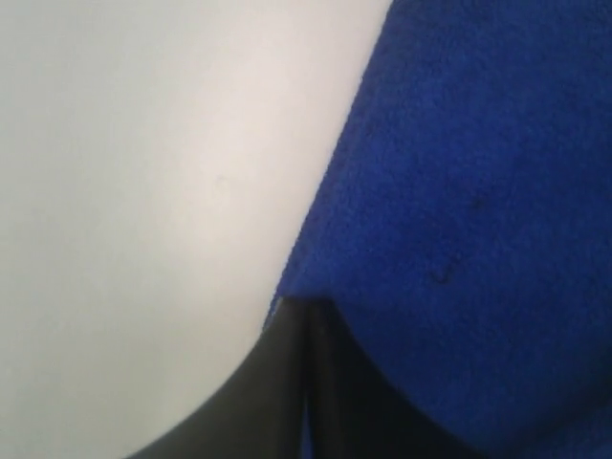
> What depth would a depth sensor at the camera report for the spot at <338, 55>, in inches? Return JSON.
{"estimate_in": 4.3}
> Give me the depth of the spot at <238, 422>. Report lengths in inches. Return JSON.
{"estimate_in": 2.6}
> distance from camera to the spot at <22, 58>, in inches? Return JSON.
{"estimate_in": 5.4}
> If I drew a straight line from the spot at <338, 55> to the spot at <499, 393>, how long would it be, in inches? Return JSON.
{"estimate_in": 3.4}
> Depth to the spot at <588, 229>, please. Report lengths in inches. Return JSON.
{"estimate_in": 3.9}
